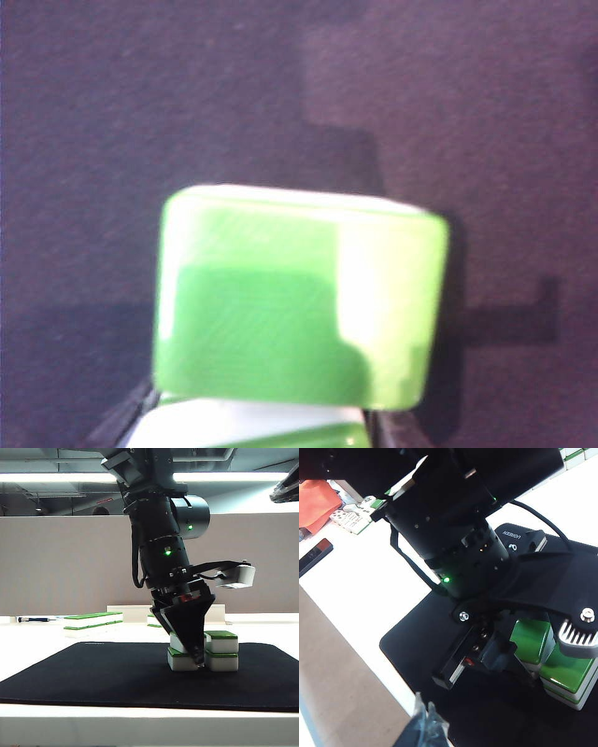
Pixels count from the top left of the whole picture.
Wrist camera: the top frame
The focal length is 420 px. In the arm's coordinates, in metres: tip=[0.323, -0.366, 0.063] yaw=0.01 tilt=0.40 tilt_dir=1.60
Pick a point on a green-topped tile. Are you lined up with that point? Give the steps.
Green-topped tile: pixel (299, 298)
Where the gripper would land: (265, 395)
Offset right in the picture ≈ 0.008 m
Offset up in the picture ≈ 0.030 m
Picture right, in the arm's axes = (cos(yaw), sin(yaw)) = (cos(0.01), sin(0.01)) = (1.000, 0.010)
Picture up, in the arm's axes = (-sin(yaw), cos(yaw)) = (-0.010, 1.000)
Move = offset right × picture right + offset up × picture up = 0.008 × (1.000, 0.010) + 0.030 × (-0.010, 1.000) = (0.008, 0.030) m
Target = tip + move = (0.323, -0.366) + (0.008, 0.030) = (0.331, -0.336) m
Distance to move = √(0.008² + 0.030²) = 0.031 m
Lined up (within 0.02 m)? 0.031 ≥ 0.02, so no
